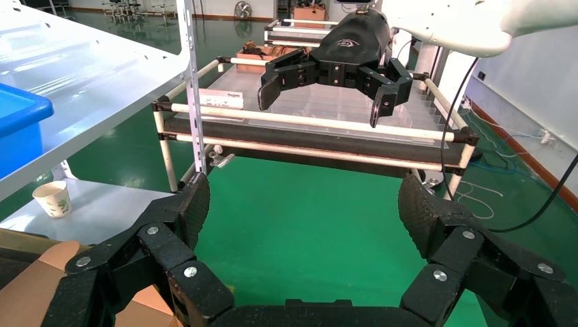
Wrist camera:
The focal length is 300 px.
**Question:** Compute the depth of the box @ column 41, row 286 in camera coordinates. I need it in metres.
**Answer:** 0.415 m from the camera.

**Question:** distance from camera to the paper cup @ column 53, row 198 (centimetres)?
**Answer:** It's 76.5 cm away.

